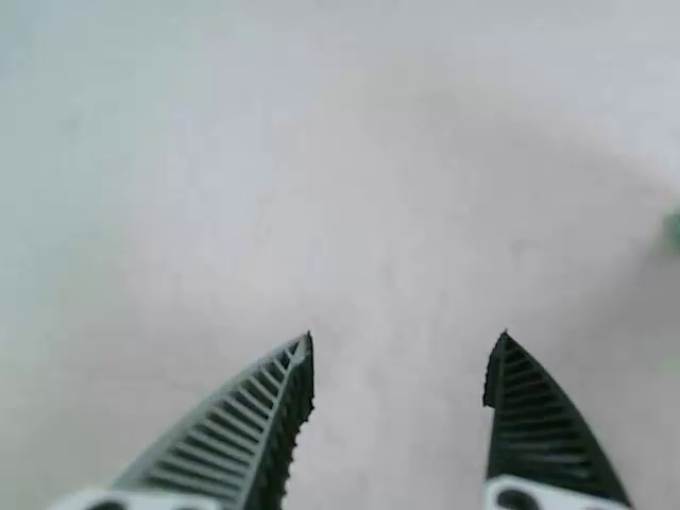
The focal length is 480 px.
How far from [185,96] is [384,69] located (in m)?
0.124

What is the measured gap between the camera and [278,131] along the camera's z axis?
27.8 cm

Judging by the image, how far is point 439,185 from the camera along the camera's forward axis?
247 millimetres

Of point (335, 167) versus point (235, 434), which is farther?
point (335, 167)

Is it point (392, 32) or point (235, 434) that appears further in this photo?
point (392, 32)

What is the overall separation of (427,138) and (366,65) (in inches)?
2.57

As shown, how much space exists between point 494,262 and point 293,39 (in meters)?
0.190

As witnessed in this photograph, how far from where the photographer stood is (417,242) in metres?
0.237

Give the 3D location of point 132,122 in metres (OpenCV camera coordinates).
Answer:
(-0.129, -0.084, 0.300)

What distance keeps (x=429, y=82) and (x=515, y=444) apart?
22.9 centimetres

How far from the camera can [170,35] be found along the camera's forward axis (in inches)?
12.76

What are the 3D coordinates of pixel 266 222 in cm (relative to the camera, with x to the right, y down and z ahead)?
(-3.9, -1.9, 25.6)

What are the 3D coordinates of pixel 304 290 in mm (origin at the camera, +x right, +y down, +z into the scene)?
(-17, 16, 237)

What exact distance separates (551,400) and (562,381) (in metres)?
0.118

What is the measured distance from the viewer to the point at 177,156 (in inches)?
11.17

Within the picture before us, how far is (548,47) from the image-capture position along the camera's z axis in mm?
270

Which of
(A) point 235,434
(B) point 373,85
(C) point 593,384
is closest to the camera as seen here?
(A) point 235,434

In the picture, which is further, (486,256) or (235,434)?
(486,256)

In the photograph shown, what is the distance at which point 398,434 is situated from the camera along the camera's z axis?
0.205 m

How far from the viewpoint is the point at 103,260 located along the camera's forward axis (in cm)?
26.4

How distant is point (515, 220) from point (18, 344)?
26.2cm

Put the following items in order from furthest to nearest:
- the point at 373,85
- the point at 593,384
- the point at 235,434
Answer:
the point at 373,85 → the point at 593,384 → the point at 235,434

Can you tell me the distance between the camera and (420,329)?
22.0cm
